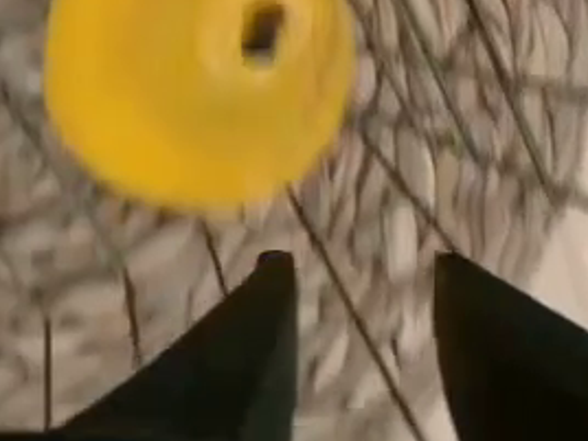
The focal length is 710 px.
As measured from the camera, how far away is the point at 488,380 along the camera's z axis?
8.4 centimetres

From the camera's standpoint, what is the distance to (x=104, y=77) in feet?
0.48

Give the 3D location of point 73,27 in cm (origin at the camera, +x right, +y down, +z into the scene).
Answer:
(-4.6, -4.1, 14.8)

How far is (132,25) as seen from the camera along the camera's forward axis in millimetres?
141

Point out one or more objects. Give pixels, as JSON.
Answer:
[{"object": "yellow pepper", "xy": [198, 47]}]

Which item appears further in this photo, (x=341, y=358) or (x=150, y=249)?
(x=341, y=358)

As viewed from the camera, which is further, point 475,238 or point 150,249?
point 475,238

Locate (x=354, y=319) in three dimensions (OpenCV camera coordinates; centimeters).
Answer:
(2.1, 3.4, 25.4)

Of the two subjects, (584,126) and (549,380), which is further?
(584,126)

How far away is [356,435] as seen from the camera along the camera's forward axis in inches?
10.80

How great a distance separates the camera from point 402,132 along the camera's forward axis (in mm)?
230

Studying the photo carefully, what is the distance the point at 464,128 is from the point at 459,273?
0.14 meters

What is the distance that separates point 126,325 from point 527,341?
181mm

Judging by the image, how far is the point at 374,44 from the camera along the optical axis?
217 millimetres

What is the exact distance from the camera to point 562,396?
6.6 cm

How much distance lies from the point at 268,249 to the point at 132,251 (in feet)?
0.14

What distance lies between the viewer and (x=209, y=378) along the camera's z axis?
0.224 feet

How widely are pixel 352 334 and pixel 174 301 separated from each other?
0.210 feet
